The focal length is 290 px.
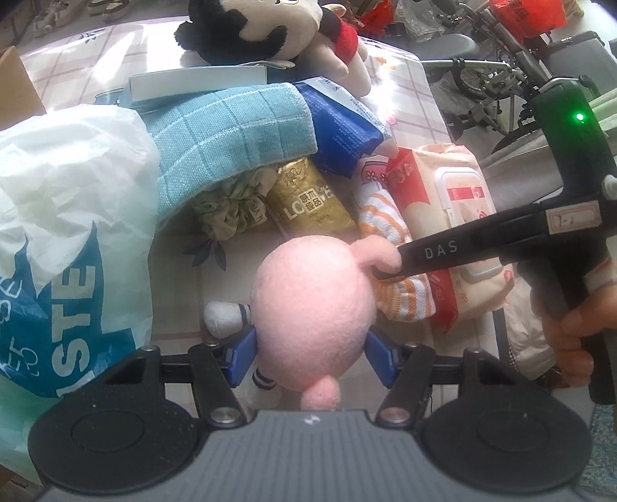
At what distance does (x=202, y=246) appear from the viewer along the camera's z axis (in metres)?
0.218

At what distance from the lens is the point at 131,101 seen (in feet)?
0.470

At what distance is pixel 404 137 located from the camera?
32.5 cm

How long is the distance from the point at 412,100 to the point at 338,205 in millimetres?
253

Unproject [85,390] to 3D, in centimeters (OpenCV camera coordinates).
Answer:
(-6.1, 3.5, 5.5)

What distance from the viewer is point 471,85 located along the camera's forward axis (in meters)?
1.239

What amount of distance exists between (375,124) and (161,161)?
7.09 inches

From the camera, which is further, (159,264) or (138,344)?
(159,264)

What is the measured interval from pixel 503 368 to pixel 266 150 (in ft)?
0.571

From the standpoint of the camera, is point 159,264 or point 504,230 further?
point 159,264

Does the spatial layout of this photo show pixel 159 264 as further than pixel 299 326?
Yes

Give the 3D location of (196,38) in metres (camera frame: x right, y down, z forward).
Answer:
(-0.098, -0.194, 0.178)

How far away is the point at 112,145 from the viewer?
94 millimetres

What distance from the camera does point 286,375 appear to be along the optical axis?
127 millimetres

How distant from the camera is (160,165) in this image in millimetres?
155

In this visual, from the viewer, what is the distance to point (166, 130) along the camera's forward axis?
0.158 meters

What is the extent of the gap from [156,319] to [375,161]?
0.874ft

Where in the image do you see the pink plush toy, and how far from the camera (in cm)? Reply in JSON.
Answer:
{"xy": [312, 305], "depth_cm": 12.6}
